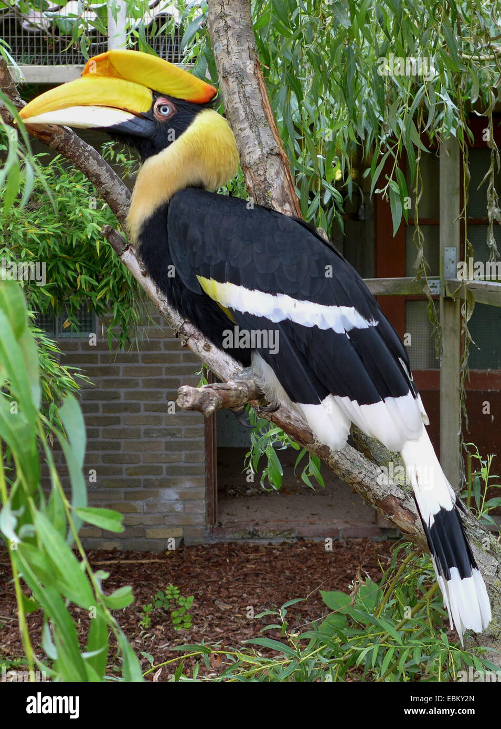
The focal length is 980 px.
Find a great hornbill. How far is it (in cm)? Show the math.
Location: (265, 286)
Endpoints: (94, 59), (488, 619)
Apparent size = sqrt((488 - 94)^2 + (619 - 59)^2) = 685 px
True size: about 94.0 cm
Distance = focal length * true size / apparent size = 980 * 94.0 / 685 = 134.5 cm
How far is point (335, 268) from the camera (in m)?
1.357
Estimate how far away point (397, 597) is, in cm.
149.5
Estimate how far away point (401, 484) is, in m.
1.304
